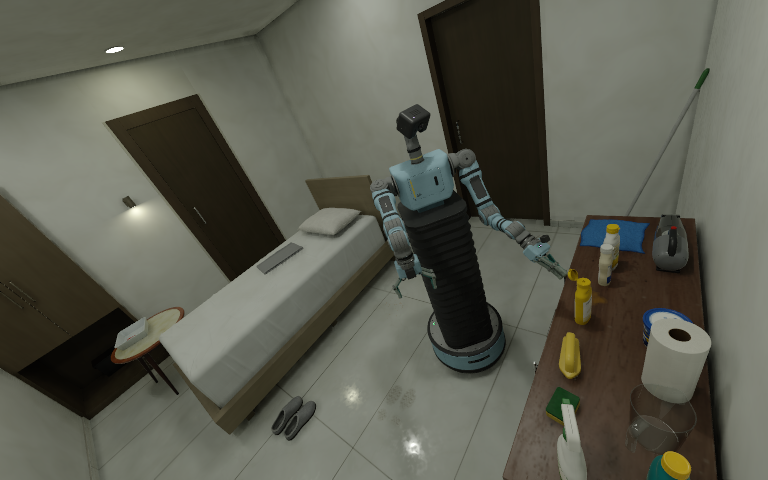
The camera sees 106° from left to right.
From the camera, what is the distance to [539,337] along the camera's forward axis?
197.4 cm

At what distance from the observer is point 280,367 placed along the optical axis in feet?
7.308

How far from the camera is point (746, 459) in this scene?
597 mm

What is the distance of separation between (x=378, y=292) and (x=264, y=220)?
2109 millimetres

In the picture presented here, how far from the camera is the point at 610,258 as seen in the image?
1147 mm

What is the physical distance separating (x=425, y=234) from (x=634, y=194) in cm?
207.6

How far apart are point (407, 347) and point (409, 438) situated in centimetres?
64.0

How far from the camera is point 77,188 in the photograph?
2666 mm

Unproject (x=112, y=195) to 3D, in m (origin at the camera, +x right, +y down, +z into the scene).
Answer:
(-2.673, -0.438, 2.847)

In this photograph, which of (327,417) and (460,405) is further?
(327,417)

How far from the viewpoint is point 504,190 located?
3073 mm

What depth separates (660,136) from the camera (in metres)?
2.042

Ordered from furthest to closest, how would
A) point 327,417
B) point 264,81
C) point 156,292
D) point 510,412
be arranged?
1. point 264,81
2. point 156,292
3. point 327,417
4. point 510,412

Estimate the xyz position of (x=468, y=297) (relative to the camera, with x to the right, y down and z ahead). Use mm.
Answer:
(474, 323, 1624)

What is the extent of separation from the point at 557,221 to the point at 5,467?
428.3 centimetres

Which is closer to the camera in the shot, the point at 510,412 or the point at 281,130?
the point at 510,412

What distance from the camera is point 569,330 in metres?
1.104

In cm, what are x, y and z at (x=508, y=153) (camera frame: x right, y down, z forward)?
(121.4, -84.4, 282.1)

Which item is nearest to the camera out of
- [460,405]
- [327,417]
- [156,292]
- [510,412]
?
[510,412]

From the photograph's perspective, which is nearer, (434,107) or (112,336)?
(434,107)

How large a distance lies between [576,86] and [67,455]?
466.3cm

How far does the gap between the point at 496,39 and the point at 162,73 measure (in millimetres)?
3322

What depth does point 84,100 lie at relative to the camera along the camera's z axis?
8.683 feet
